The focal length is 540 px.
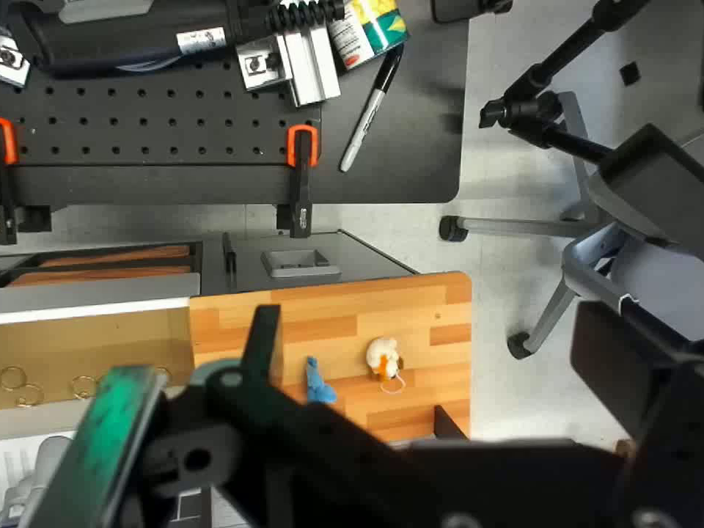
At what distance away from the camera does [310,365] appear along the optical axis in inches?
28.06

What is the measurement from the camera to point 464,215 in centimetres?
131.2

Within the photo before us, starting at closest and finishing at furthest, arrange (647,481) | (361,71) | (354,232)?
(647,481), (361,71), (354,232)

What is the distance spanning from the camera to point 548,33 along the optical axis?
47.60 inches

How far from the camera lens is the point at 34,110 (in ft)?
1.516

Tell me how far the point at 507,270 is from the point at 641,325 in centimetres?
60.0

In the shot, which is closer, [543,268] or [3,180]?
[3,180]

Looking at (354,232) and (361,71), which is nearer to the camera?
(361,71)

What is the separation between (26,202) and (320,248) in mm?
586

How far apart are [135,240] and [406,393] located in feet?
2.363

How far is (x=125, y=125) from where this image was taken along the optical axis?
479 millimetres

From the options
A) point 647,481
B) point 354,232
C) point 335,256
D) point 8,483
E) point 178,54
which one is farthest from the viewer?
point 354,232

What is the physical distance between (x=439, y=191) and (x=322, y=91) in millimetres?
163

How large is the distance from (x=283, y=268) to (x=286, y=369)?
0.153 metres

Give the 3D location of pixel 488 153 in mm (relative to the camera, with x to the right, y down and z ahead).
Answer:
(327, -265, 1295)

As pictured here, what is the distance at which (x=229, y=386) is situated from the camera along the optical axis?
0.110 metres

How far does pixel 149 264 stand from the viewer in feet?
3.129

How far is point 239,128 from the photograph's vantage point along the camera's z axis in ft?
1.642

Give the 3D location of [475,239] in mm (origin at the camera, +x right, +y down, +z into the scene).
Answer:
(303, -60, 1328)

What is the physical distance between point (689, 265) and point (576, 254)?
16.8 cm

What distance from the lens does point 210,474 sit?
11.3cm

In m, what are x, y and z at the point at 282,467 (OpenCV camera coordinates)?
(-0.012, 0.034, 0.090)

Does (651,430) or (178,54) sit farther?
(178,54)
